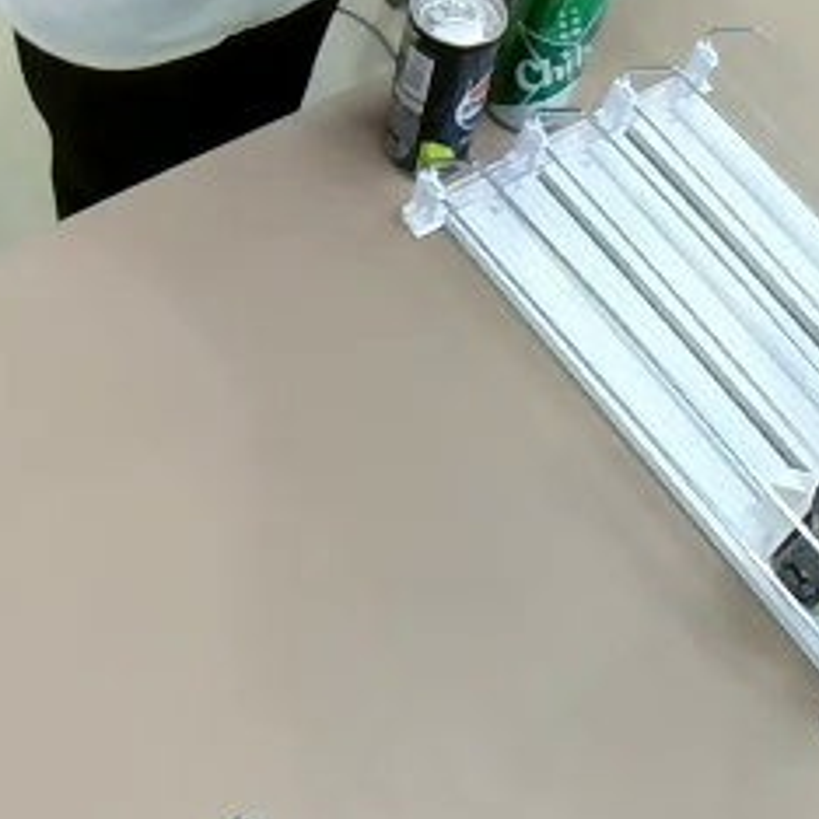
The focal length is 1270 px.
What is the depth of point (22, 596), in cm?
56.6
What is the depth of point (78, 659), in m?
0.56
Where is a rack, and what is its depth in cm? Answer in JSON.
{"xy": [670, 229], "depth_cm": 74.5}
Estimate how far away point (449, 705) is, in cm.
59.7
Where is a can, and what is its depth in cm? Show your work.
Position in the image: (460, 19)
Endpoints: (396, 64), (488, 84)
Span in the image = sqrt((488 - 396)^2 + (84 - 64)^2) = 94 px
Actual span: about 5.1 cm
Depth = focal length * actual span / span in the image = 1270 * 5.1 / 94 = 68.9 cm
